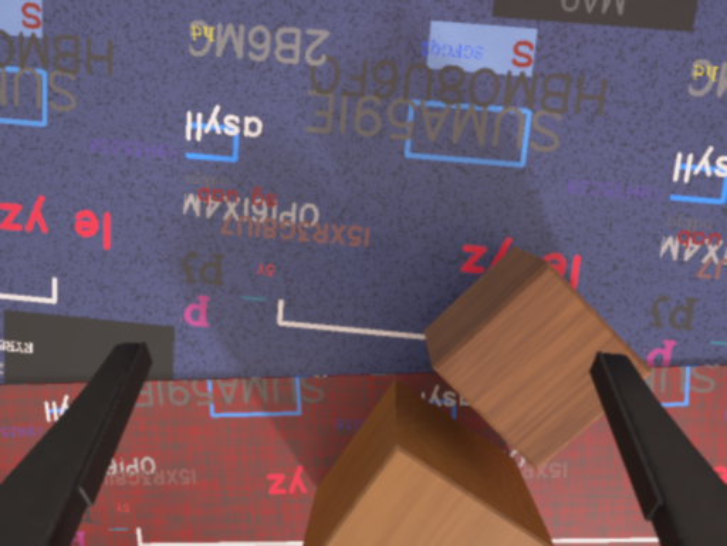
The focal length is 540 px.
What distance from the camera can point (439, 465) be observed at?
6.66 inches

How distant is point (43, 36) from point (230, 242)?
0.11m

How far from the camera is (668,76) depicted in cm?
20.0

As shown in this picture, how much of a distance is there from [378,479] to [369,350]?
0.213ft

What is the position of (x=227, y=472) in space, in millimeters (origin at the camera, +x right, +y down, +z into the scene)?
(-58, 85, 231)

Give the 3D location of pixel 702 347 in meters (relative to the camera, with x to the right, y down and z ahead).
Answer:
(0.134, 0.029, 0.215)

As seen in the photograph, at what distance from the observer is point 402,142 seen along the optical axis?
0.21m

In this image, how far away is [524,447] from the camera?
172 mm

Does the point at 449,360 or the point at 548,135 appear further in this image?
the point at 548,135

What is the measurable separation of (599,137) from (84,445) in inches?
7.64

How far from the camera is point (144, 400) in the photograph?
0.23 m

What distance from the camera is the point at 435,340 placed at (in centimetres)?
19.2

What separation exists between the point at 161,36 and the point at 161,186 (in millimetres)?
57

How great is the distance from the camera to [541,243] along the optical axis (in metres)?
0.21

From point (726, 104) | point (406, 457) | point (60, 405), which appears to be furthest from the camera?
point (60, 405)

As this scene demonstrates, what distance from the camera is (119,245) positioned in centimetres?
22.0

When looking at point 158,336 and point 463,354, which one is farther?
point 158,336
